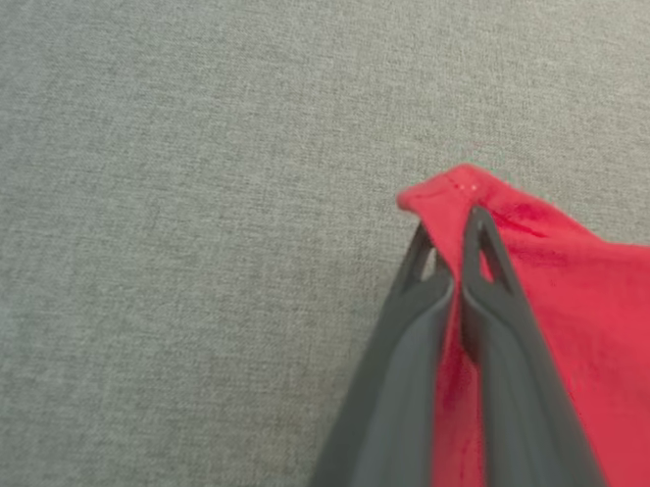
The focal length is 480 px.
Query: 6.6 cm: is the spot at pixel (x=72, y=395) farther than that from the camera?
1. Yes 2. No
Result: 1.
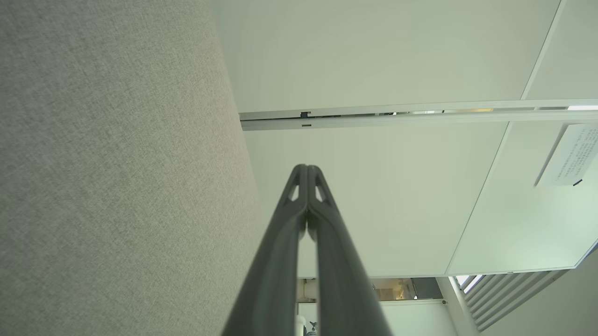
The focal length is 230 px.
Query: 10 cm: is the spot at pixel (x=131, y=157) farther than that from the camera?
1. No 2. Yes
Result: 2.
